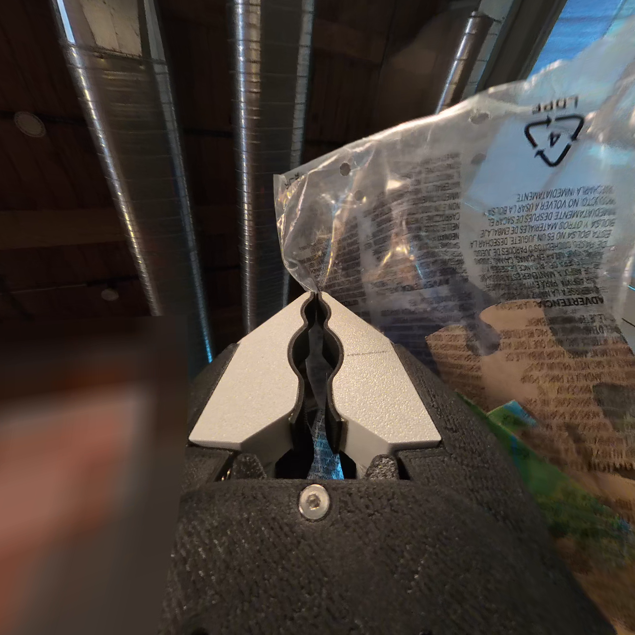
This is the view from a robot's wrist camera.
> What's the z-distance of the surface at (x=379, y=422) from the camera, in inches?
Around 2.7 in.
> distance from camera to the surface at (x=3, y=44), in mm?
Around 1445 mm.
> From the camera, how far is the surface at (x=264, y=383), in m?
Around 0.080 m.
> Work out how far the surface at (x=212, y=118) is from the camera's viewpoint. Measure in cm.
Around 199.7 cm.
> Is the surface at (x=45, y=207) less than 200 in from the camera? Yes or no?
Yes.
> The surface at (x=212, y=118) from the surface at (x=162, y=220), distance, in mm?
Around 913 mm.
